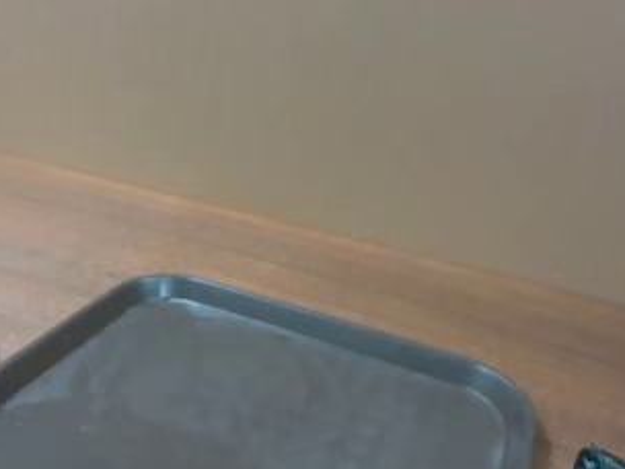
- Depth reading at pixel (545, 50)?
- 55.4 cm, roughly.
- Could you figure out which of pixel (360, 408) and pixel (165, 309) is farther away?
- Pixel (165, 309), by depth.
- Estimate the camera's range to pixel (140, 103).
- About 70.2 cm.
- How far away does pixel (31, 27) sit from the point where this was shot?
- Roughly 71.7 cm from the viewpoint.
- How far away does pixel (91, 91) sit from the point where this was shot?
- It's 71.9 cm away.
